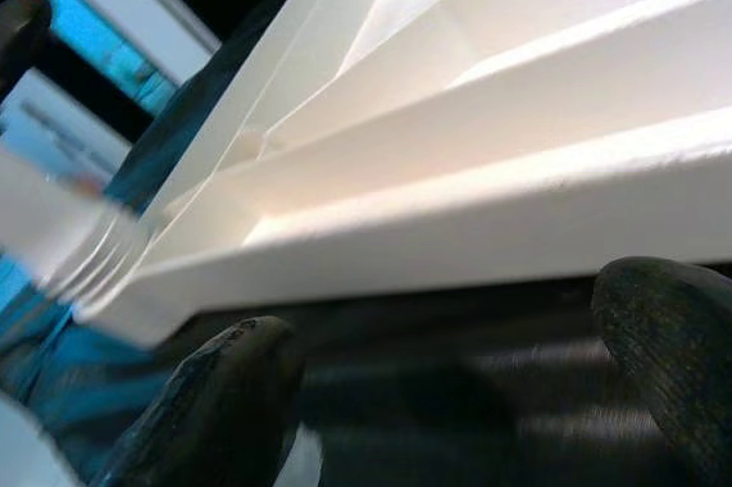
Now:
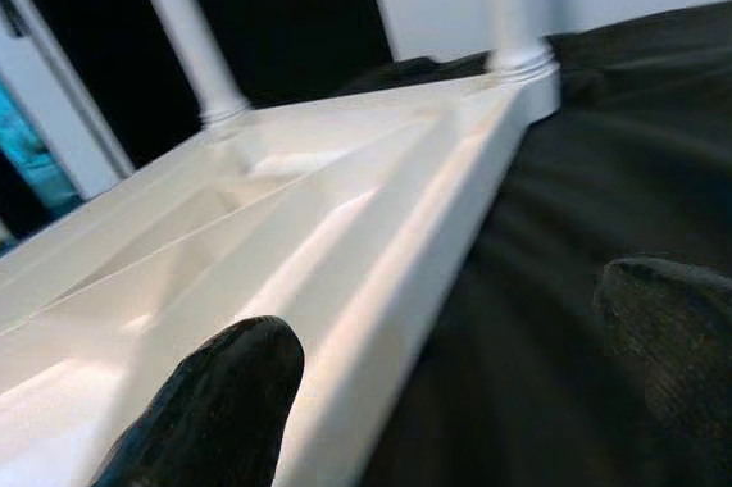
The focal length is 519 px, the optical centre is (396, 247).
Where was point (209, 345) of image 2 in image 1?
on the gripper
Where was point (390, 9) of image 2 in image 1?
out of view
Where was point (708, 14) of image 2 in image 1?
out of view
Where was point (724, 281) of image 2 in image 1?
on the gripper
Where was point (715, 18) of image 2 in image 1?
out of view
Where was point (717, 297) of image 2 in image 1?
on the gripper
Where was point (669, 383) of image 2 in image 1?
on the gripper
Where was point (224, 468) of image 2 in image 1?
on the gripper
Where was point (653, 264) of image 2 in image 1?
on the gripper
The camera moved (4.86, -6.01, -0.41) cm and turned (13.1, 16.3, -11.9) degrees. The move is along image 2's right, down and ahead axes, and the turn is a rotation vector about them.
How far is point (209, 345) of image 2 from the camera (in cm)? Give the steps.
Match in image 1: it moves with the camera, so can't triangulate
Depth by eye ≈ 8.5 cm
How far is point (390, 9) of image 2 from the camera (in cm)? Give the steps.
Match in image 1: out of view, so can't triangulate
Depth by eye ≈ 59.7 cm
